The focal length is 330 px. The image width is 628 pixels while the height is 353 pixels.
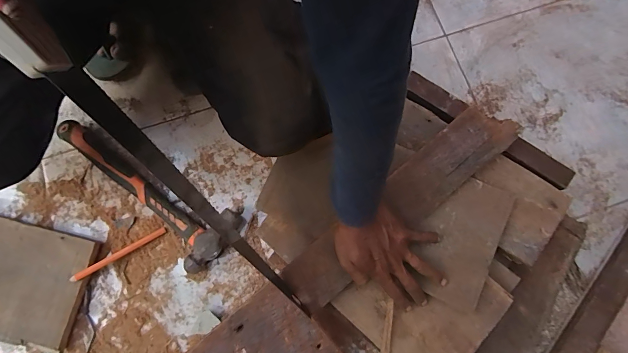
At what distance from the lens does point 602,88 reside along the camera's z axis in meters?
0.630

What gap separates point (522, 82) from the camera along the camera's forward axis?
630 millimetres

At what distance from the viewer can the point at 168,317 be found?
546 millimetres

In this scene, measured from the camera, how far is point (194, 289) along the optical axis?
0.556 metres

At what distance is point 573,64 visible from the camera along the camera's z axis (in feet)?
2.103

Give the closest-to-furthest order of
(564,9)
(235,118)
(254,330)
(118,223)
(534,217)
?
(235,118) → (254,330) → (534,217) → (118,223) → (564,9)

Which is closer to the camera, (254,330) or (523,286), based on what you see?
(254,330)

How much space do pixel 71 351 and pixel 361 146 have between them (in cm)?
57.4

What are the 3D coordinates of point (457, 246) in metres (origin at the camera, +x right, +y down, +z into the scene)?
(0.208, 0.102, 0.484)

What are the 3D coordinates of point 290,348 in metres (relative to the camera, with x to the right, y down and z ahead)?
(-0.033, 0.234, 0.450)

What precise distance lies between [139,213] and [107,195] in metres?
0.070

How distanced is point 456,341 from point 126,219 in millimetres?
566

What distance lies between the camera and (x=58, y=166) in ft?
1.946

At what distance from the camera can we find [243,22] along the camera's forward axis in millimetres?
368

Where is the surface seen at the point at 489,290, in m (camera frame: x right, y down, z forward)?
(0.256, 0.167, 0.487)

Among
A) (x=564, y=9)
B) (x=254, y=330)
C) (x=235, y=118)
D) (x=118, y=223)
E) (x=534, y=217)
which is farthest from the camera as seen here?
(x=564, y=9)

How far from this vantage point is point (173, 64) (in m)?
0.590

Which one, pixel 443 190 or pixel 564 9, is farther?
pixel 564 9

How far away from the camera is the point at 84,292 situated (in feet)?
1.788

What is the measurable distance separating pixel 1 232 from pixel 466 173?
2.469 feet

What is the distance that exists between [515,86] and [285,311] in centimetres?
57.7

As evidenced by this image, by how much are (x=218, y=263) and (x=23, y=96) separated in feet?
1.155

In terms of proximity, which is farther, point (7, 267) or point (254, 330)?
point (7, 267)
